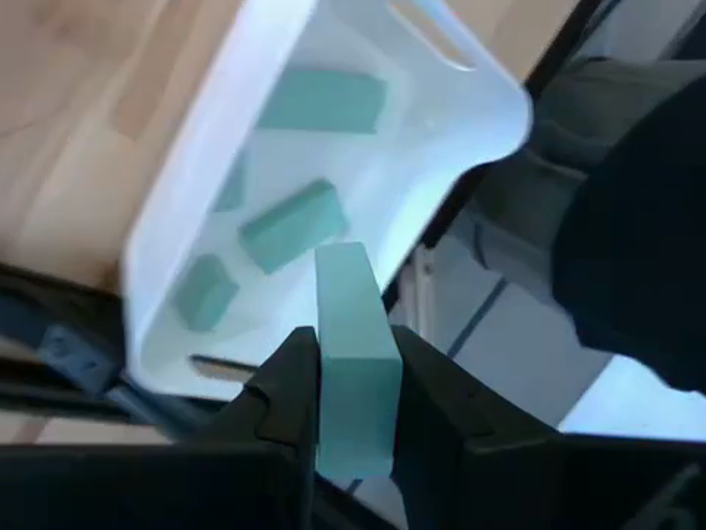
real distance the surface at (62, 89) to the surface at (316, 143) ... 133 mm
the surface at (131, 183)–the surface at (105, 159) distance ... 17 mm
range delta the surface at (62, 89) minus the surface at (397, 387) ... 111 mm
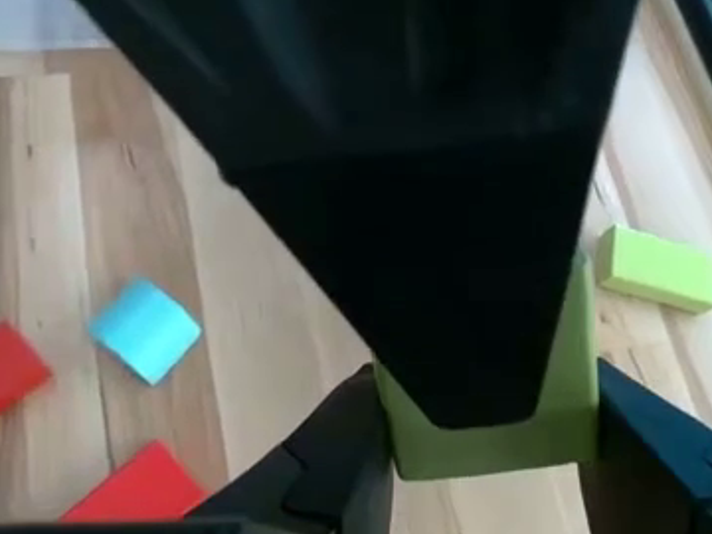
real distance the surface at (580, 315) to the surface at (244, 226) ... 237 mm
the surface at (178, 337)–the surface at (157, 513) distance ... 67 mm
range delta the surface at (244, 226) minus the surface at (430, 169) ... 253 mm
